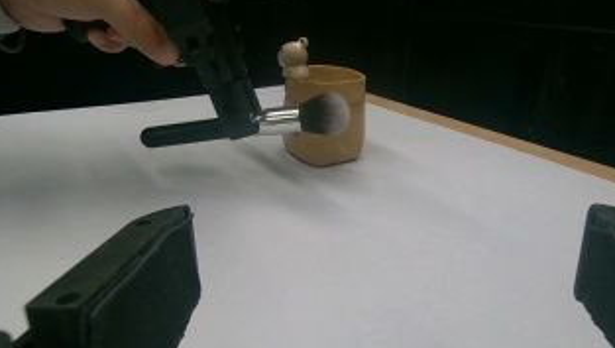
distance from camera to the surface at (244, 179), in centimeters? Roughly is fine. Digits only.
36

Taking 20 centimetres as the threshold, is the surface at (166, 164) beyond it from the camera?
Yes

Of the surface at (10, 244) and the surface at (331, 329), is the latter farther from the camera?
No

From the surface at (20, 191), how far is the surface at (537, 158), in centimeters? Roughly is fine. Digits only.
46

What's the 3D distance the surface at (244, 179) to the surface at (166, 164), in centimeters? Roughly is fine. Digits only.
8

which one closer to camera, the surface at (366, 266) or the surface at (537, 158)?
surface at (366, 266)

camera to the surface at (20, 191) distance pls
[centimeters] Roughly is fine. Digits only.
34

